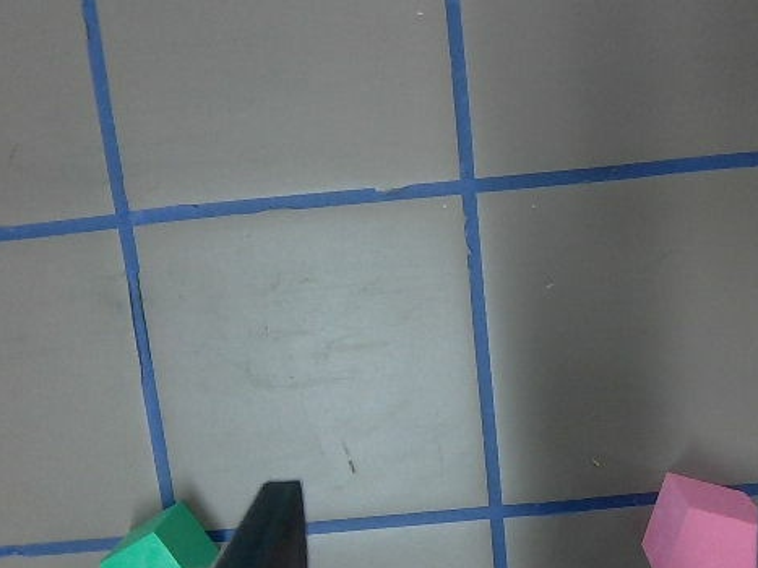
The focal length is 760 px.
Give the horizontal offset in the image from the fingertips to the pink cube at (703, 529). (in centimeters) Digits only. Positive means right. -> +12.8
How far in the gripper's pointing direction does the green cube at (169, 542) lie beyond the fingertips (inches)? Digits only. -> 12.7
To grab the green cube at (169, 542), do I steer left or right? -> left
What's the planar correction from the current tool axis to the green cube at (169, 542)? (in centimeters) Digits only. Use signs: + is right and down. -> (-22.9, +19.2)
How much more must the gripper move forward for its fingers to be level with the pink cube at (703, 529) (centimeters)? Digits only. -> 30.6
